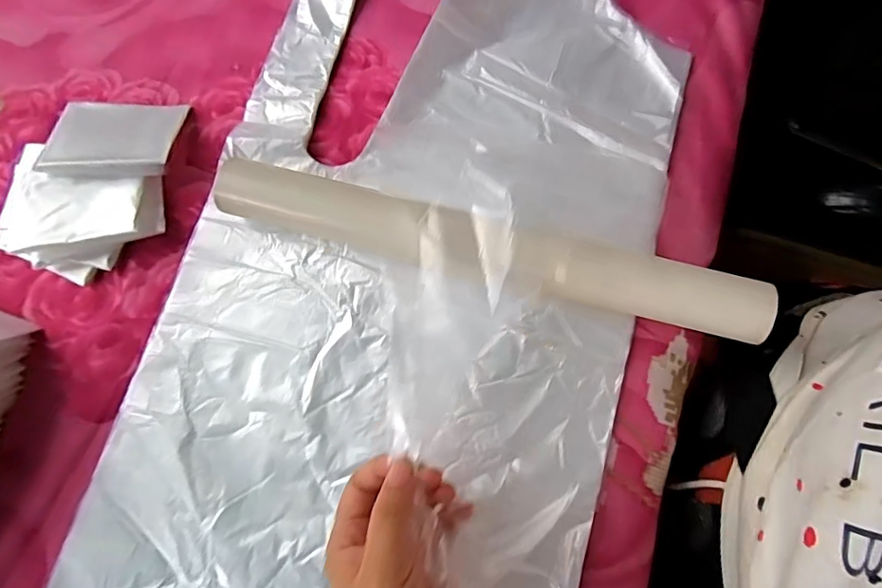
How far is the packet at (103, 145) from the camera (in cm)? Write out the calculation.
Endpoints: (36, 169), (189, 108)
Physical size ≈ 11.9 cm
Apparent size = √((189 - 36)² + (169 - 108)²) = 165 px
Focal length ≈ 530 px
Distance = focal length × physical size / apparent size = 530 × 11.9 / 165 = 38.2 cm
